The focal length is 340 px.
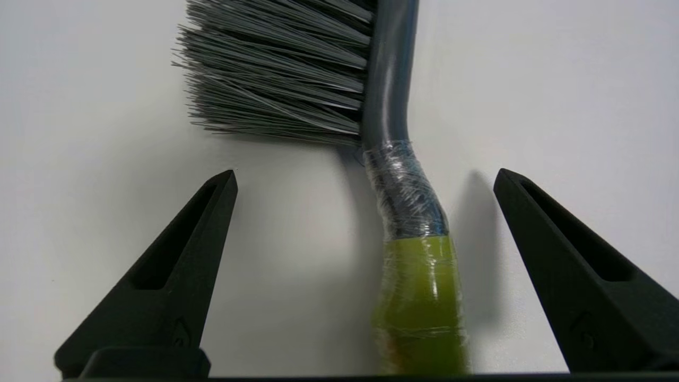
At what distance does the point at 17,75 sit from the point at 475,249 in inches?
8.44

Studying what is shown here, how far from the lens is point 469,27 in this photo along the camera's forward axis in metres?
0.152

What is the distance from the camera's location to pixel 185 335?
0.247 ft

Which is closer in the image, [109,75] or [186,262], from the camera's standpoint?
[186,262]

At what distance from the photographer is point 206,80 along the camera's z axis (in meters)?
0.109

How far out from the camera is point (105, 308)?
0.067 metres

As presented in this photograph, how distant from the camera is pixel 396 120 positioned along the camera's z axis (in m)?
0.107

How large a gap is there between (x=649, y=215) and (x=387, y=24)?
12.1 centimetres

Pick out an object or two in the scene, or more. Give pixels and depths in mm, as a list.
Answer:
- brush (403,213): 102 mm

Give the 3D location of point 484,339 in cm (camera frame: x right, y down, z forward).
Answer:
(4.9, 5.1, 12.0)

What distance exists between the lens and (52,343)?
0.126 m

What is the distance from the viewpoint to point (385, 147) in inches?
4.18

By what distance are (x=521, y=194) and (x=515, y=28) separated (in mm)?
93

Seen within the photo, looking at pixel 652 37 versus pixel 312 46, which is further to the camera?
pixel 652 37

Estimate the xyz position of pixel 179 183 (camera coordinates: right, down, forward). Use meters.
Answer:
(-0.068, -0.005, 0.140)

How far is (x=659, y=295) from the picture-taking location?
69 mm

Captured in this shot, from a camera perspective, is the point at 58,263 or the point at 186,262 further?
the point at 58,263

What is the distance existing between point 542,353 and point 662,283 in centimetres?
5.1
